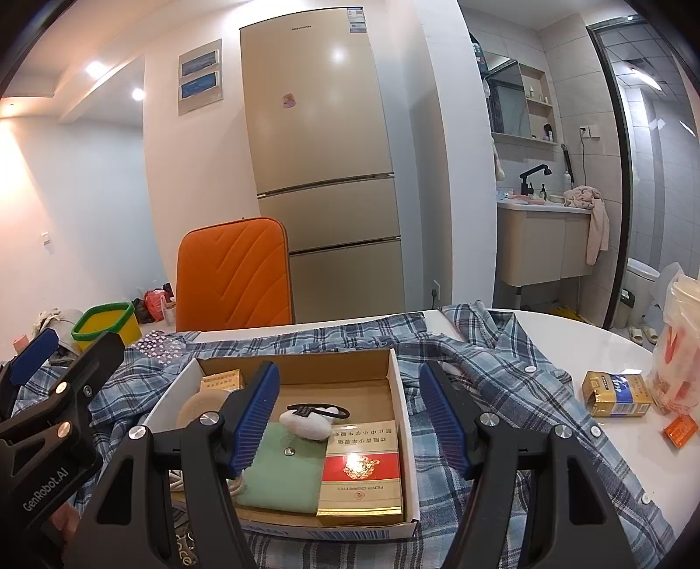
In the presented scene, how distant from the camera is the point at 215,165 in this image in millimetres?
1313

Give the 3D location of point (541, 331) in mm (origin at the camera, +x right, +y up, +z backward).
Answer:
(282, -53, -319)

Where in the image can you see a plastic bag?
[678, 350]

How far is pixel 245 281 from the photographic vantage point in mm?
492

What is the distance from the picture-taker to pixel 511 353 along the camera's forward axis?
0.897ft

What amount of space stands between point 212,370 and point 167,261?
1.66m

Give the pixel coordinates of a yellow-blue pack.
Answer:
(617, 394)

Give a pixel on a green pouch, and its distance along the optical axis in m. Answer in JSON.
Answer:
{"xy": [285, 468], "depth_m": 0.185}

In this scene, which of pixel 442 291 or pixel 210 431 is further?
pixel 442 291

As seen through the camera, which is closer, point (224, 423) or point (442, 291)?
point (224, 423)

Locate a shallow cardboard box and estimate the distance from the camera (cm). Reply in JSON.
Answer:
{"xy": [398, 394], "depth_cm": 21.5}

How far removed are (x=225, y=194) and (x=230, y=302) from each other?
1.17 metres

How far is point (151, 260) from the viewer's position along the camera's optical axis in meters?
2.57

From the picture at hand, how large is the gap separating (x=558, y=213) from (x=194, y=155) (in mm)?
2098

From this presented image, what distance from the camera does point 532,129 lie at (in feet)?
4.05

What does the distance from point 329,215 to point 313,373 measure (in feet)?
2.60

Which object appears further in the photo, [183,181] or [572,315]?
[572,315]

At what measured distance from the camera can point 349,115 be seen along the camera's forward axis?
0.84m

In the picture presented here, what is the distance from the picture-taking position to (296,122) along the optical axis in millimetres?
838

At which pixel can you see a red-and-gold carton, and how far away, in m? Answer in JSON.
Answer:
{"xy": [363, 473], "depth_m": 0.161}

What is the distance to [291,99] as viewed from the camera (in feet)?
2.62

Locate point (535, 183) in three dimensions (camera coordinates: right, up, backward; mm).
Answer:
(1247, 751, -1374)

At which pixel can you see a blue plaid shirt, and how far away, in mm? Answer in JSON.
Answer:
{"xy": [516, 385], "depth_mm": 204}
